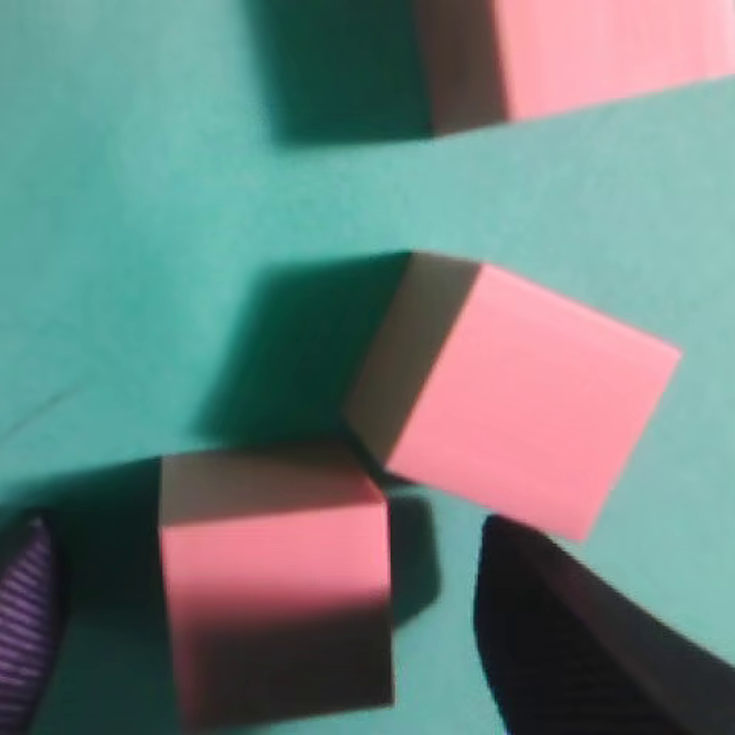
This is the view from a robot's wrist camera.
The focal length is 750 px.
Estimate the pink-topped cube at 501,394's real width, not how big it looks in the image. Report lengths in inches. Tell me briefly.
=> Probably around 1.6 inches.
depth from camera for the pink-topped cube at 501,394
Report lengths in inches. Tell me briefly.
=> Roughly 3.9 inches from the viewpoint.
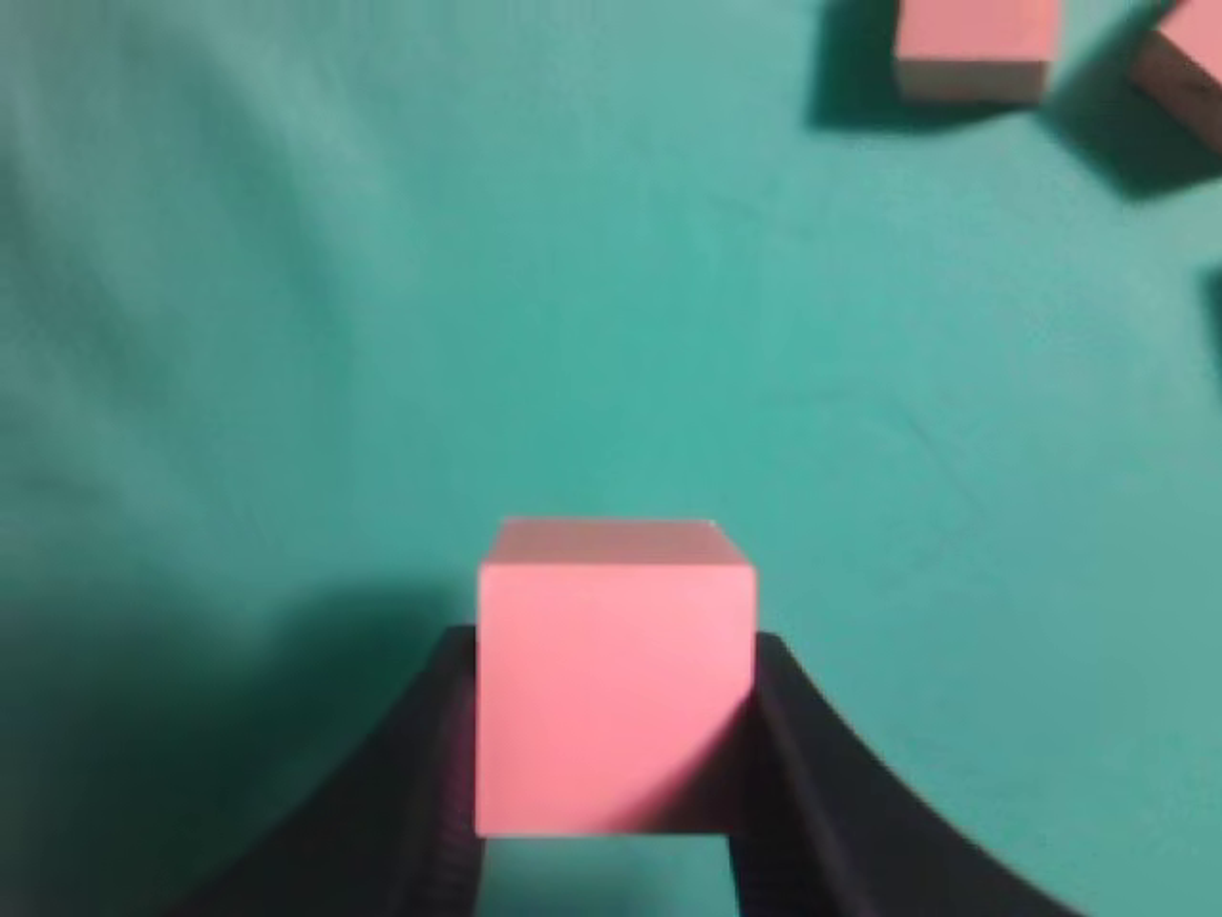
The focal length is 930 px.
depth from camera for the pink-topped cube at 617,625
Report lengths in inches. Tell me briefly.
=> Roughly 3.9 inches from the viewpoint.
